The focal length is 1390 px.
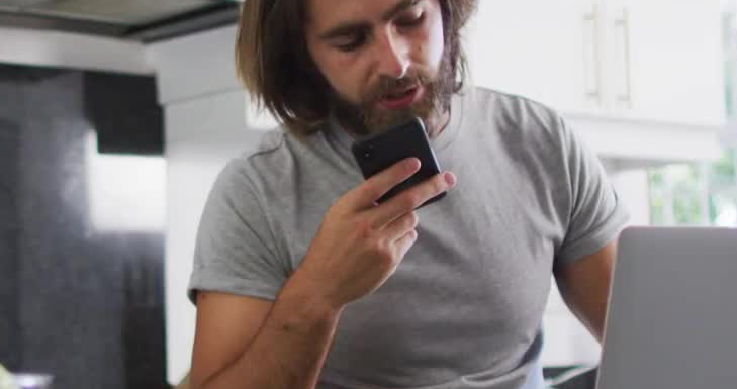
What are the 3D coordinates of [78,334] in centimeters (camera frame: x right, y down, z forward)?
(-51, 25, 242)

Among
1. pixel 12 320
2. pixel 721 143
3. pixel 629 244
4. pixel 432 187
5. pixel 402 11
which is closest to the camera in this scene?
pixel 629 244

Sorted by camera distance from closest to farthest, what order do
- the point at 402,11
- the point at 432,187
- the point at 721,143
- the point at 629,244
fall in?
the point at 629,244 < the point at 432,187 < the point at 402,11 < the point at 721,143

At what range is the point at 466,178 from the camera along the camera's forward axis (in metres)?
1.59

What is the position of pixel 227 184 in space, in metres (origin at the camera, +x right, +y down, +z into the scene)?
(-0.16, -0.01, 1.55)

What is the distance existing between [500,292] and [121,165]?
45.3 inches

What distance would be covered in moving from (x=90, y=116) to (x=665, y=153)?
1233 millimetres

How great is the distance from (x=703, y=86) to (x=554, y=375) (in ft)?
2.31

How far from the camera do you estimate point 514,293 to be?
5.04 feet

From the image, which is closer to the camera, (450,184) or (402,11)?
(450,184)

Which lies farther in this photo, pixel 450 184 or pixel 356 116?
pixel 356 116

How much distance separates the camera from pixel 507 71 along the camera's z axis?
2.64m

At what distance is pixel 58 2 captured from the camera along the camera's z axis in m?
2.23

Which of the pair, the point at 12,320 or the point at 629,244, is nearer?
the point at 629,244

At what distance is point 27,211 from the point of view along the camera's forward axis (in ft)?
7.81

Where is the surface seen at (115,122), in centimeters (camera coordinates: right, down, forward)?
(-46, -13, 250)

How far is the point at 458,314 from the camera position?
1515 mm

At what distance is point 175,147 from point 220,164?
0.31 feet

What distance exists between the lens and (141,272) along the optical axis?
251 cm

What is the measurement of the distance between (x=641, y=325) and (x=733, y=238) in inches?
4.0

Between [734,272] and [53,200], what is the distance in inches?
62.4

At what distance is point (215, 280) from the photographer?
146 centimetres

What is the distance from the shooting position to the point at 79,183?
2.45 m
